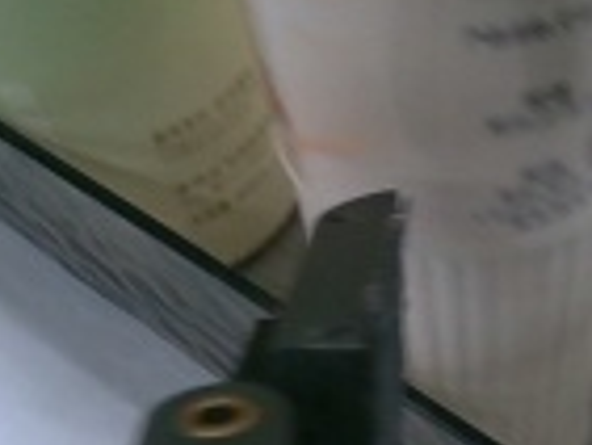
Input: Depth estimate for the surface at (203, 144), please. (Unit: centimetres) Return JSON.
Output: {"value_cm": 22.1}
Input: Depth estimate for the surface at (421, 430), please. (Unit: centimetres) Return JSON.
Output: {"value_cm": 15.9}
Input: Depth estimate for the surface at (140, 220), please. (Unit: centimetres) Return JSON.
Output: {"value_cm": 18.6}
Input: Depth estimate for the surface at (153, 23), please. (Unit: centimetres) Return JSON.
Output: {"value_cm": 19.2}
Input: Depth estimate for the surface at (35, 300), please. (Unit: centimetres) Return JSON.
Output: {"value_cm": 27.4}
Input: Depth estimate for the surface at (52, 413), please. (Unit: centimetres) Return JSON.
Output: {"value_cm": 25.2}
